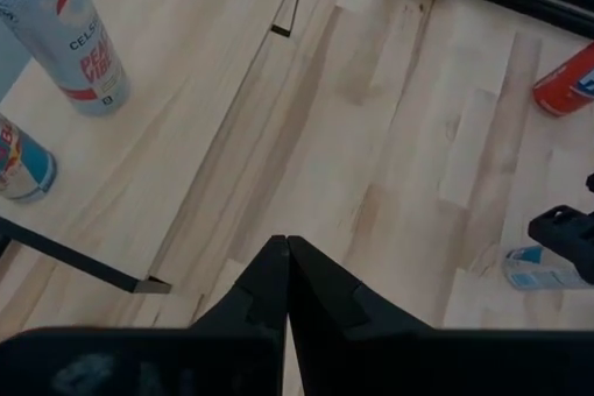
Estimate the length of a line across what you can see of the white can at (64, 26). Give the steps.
Actual span ≈ 5.3 cm
Edge pixels: (32, 54), (92, 4)
Apparent span = √((92 − 32)² + (54 − 4)²) = 78 px
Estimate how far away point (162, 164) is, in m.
0.341
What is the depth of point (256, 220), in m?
0.482
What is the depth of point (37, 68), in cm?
35.7
